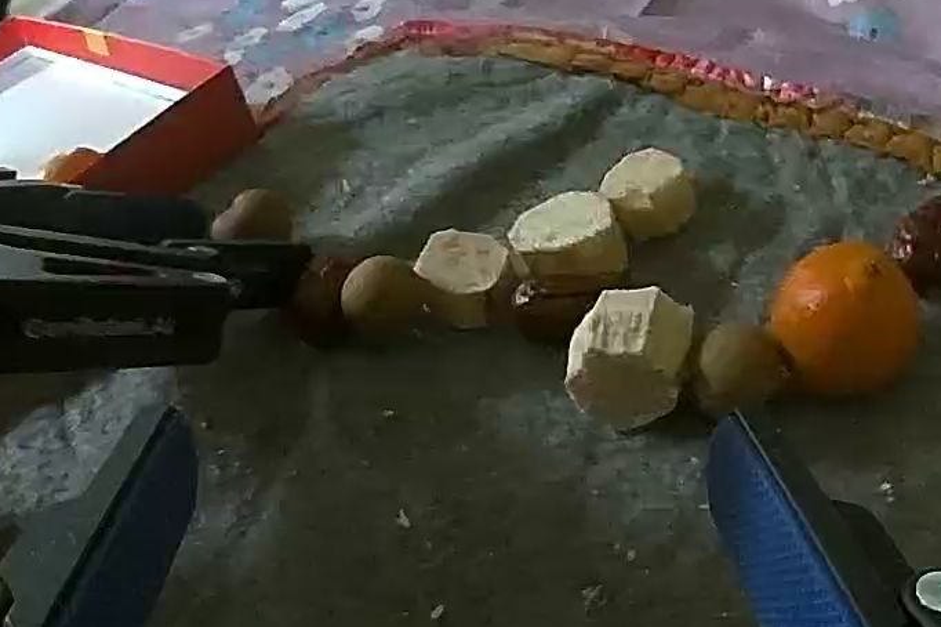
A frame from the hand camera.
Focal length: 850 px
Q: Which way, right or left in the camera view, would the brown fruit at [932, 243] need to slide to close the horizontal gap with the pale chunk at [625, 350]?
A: left
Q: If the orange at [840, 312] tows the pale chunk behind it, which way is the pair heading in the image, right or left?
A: right
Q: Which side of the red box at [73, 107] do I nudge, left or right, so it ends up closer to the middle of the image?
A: left
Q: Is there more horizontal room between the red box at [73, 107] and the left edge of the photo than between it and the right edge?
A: no
